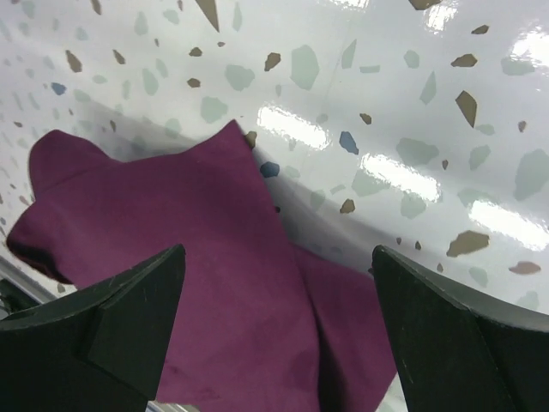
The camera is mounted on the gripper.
Query: Quick check: how far is point x=371, y=216 from point x=250, y=164 in cm?
Result: 8.7 centimetres
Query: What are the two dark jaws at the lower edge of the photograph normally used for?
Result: They are normally used for gripping and holding objects.
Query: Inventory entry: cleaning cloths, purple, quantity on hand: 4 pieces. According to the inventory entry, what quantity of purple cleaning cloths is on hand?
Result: 4 pieces
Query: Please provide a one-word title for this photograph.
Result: Cloth
Query: Length of the straight line joining the point at x=197, y=257 and point x=19, y=365 in cm?
Result: 15.6 centimetres
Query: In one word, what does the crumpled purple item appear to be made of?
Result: Fabric
Query: Check whether the distance from the camera to point x=250, y=164 exceeds 10 centimetres. Return a boolean.
Result: true
